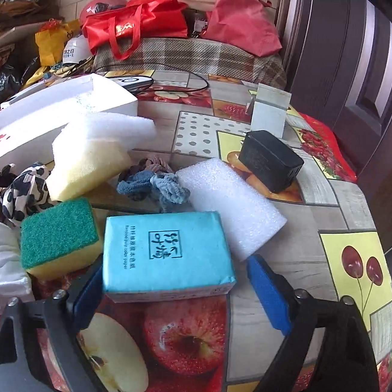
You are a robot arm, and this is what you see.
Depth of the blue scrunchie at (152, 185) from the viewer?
~10.8 cm.
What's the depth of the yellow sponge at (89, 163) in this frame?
~10.0 cm.
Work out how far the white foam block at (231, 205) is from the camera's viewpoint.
~13.9 cm.
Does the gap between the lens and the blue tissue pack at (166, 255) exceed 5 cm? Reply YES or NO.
YES.
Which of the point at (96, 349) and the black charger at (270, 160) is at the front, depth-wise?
The point at (96, 349).
